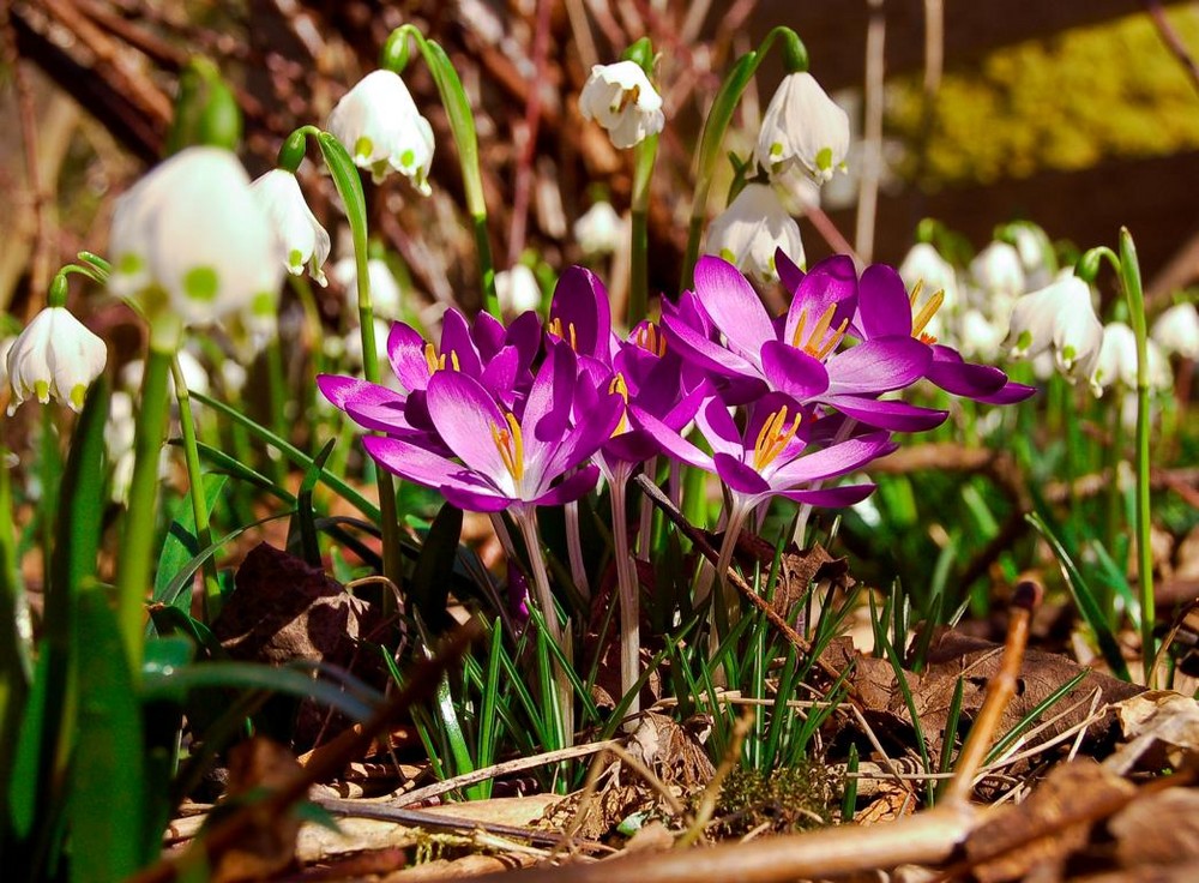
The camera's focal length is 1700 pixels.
Which one is less deep in the scene, the slender green stalk at (1142,455) or the flower bud at (194,241)? Answer in a sentence.
Answer: It looks like the flower bud is nearer.
Distance of the thin dry stick at (496,772) from the lens? Tell me briefly.
Answer: Roughly 33.9 cm from the viewpoint.
How distant is the thin dry stick at (496,772) from the purple flower cluster at (663,386)? Tell me briefly.
Answer: roughly 8.5 cm
what's the real distance the slender green stalk at (1142,455) to the flower bud at (194,241)
Tell me briefly.
Answer: 26.2 cm
What depth does the camera see the green flower stem at (366,328) at? Tell me briefly.
Answer: Close to 36.7 cm.
If I'm looking through this camera, how far away is the purple crocus flower at (805,344)? Tell me briefly.
Answer: Looks like 36.6 cm.
For this image, determine the depth of the purple flower cluster. Tell me briefly.
Answer: About 35.0 cm from the camera.
